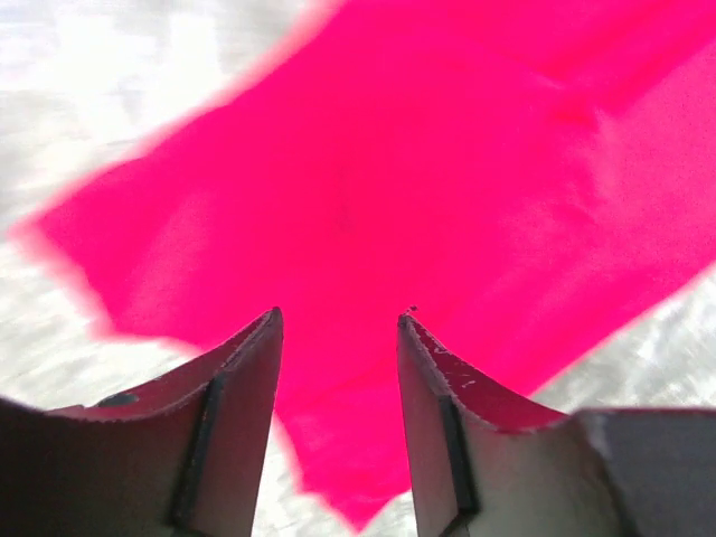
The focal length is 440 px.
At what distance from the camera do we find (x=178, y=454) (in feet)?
0.215

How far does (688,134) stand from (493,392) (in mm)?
223

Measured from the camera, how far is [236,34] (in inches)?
7.30

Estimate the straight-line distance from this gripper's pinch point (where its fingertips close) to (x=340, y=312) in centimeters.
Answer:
7.0

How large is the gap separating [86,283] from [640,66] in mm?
285

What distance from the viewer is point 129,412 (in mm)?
66

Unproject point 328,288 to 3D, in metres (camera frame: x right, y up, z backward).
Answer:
(-0.014, -0.008, -0.214)

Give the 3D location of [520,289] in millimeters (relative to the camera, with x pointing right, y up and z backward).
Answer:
(88, -10, -233)

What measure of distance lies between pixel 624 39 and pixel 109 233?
0.838ft

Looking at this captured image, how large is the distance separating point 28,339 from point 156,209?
0.311ft

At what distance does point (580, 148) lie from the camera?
0.206 m

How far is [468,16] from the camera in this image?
0.190 meters

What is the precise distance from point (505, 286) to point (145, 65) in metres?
0.199

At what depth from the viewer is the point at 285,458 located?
256 millimetres

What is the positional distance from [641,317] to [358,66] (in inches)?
8.51

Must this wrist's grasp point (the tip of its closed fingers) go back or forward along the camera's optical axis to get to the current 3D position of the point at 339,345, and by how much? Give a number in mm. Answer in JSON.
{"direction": "forward", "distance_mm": 77}

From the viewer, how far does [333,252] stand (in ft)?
0.689

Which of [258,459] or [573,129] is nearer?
[258,459]

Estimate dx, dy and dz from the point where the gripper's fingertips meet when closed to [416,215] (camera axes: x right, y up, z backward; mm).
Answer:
(34, 44, -58)

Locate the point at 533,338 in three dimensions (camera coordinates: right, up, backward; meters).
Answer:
(0.099, -0.038, -0.245)

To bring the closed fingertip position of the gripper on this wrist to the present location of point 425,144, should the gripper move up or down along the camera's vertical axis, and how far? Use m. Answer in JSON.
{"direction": "up", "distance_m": 0.075}

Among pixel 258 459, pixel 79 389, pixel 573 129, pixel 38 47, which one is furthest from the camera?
pixel 79 389

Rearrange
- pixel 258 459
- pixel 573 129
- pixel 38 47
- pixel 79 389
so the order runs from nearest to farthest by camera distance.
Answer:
pixel 258 459, pixel 38 47, pixel 573 129, pixel 79 389

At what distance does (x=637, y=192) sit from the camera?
227 millimetres

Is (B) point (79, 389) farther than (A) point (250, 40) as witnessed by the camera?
Yes

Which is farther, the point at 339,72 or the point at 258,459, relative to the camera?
the point at 339,72

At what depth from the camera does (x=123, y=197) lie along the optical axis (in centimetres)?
19.7
